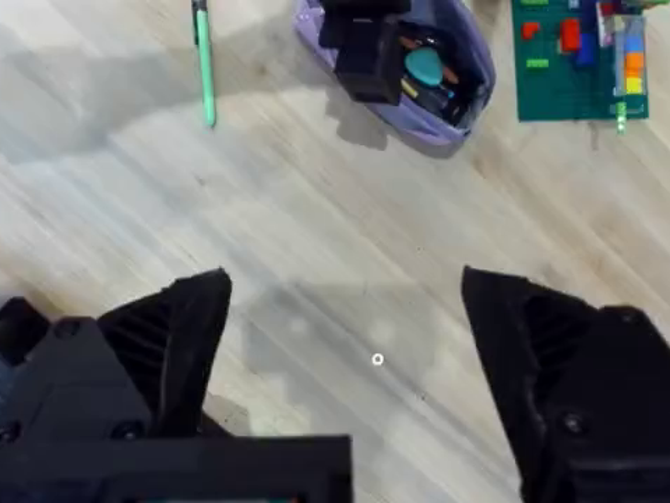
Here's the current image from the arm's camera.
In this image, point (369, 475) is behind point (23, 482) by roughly 17.4 in.
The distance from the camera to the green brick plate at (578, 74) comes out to 22.3 in.
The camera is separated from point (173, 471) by 3.9 in.
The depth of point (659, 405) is 4.4 in.
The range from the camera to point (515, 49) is 22.0 in.
